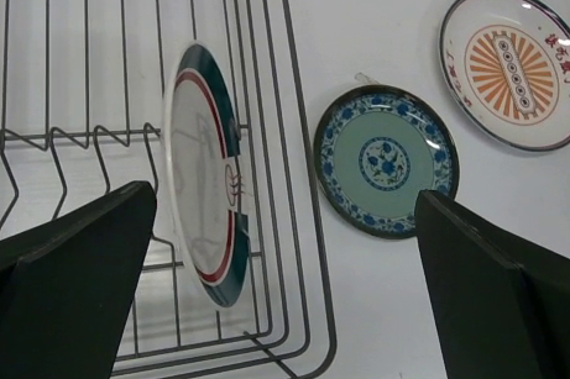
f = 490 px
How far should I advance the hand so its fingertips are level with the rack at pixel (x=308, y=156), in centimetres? Around 19cm
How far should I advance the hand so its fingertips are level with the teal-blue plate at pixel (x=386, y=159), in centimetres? Around 21cm
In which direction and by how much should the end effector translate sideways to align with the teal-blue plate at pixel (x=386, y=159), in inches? 3in right
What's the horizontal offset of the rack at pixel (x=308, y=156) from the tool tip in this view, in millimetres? 11mm right
